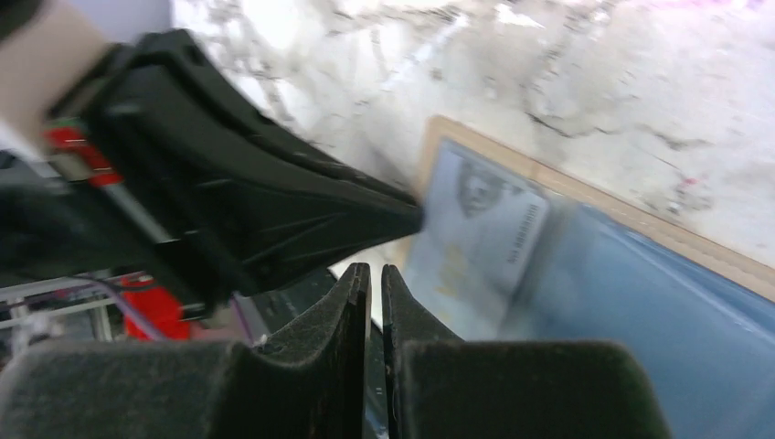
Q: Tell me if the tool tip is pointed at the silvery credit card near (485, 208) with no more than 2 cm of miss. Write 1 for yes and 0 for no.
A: 0
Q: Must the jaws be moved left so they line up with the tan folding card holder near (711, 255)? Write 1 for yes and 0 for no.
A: 0
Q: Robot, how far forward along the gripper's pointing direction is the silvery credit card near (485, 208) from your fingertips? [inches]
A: About 1.1 in
